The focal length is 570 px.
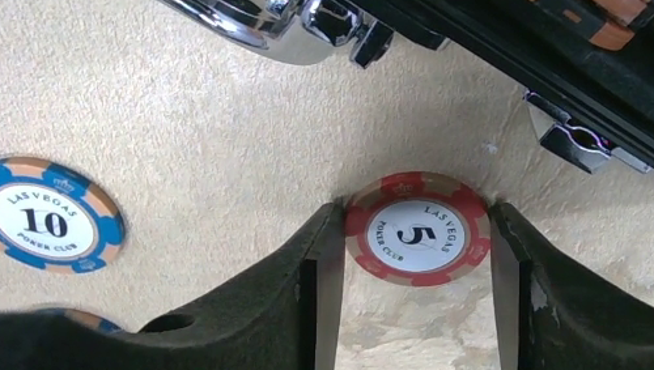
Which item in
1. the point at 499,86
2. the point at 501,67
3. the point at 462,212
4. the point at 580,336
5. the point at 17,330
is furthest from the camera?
the point at 462,212

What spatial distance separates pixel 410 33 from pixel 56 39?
0.287 ft

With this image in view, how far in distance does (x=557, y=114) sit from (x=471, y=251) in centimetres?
7.0

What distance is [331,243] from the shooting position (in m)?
0.115

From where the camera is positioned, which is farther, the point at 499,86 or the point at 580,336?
the point at 499,86

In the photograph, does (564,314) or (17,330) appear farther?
(564,314)

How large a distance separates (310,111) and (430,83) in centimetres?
2.9

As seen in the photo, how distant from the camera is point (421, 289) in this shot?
0.551ft

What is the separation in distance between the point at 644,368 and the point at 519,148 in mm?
95

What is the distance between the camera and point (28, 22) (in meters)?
0.131

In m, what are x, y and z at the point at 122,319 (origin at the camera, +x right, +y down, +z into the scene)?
(-0.063, 0.042, 0.195)

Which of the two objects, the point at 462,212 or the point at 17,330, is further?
the point at 462,212

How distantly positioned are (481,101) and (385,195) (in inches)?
1.37

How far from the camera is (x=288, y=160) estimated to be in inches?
5.69

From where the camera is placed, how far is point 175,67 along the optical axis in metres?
0.133

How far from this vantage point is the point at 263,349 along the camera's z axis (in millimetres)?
69

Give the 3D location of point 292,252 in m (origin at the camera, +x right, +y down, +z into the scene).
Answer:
(-0.006, 0.013, 0.110)

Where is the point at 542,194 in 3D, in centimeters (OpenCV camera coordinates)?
(5.5, 0.2, 14.0)

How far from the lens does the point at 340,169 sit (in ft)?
0.472

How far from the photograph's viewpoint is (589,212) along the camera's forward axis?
14.1cm

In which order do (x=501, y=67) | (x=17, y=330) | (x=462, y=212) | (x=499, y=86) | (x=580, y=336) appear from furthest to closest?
1. (x=462, y=212)
2. (x=499, y=86)
3. (x=501, y=67)
4. (x=580, y=336)
5. (x=17, y=330)

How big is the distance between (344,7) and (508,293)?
0.059 meters

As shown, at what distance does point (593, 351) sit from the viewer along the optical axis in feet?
0.171
